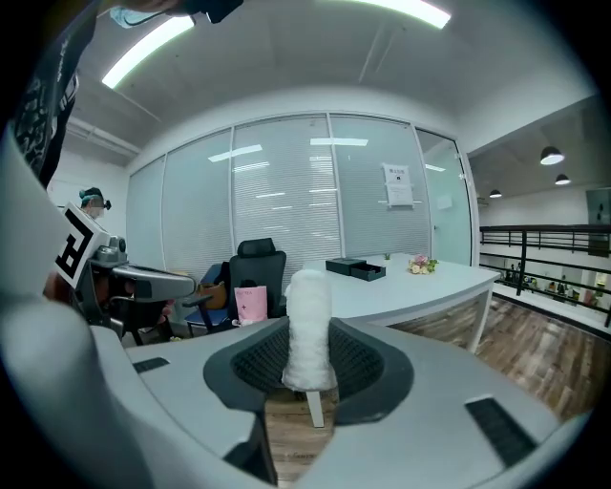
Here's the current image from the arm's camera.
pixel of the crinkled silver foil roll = can't see any crinkled silver foil roll
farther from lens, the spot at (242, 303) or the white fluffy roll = the spot at (242, 303)
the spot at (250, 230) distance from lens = 1.4 meters
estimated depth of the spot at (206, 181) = 1.4 meters
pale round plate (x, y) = no pale round plate visible
